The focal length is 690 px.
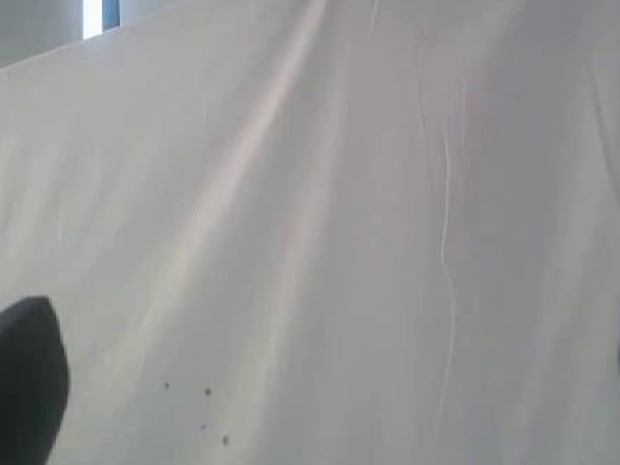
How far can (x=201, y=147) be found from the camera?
54.1cm

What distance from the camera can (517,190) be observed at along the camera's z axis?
0.43 metres

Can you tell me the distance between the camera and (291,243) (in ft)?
1.58

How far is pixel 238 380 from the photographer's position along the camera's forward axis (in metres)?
0.47

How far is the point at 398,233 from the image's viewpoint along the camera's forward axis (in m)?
0.45

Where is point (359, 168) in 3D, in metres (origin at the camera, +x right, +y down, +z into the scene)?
(0.035, -0.045, 0.476)

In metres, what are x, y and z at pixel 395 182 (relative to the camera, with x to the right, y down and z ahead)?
(0.058, -0.034, 0.462)

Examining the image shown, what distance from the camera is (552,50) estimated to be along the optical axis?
0.44 metres

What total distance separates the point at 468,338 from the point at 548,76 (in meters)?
0.18

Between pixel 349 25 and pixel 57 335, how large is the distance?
0.43 m

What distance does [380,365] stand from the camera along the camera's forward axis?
1.421ft

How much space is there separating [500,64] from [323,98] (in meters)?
0.13

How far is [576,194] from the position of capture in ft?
1.35

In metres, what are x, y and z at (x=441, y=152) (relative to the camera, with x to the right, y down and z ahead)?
(0.088, -0.053, 0.455)

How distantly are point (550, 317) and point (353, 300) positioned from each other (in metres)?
0.12

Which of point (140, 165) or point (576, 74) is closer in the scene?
point (576, 74)

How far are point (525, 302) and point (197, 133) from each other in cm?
28.4

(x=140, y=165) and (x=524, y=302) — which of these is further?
(x=140, y=165)

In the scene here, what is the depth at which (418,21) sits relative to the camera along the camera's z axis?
0.49 m

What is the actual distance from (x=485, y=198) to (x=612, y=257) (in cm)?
8.1
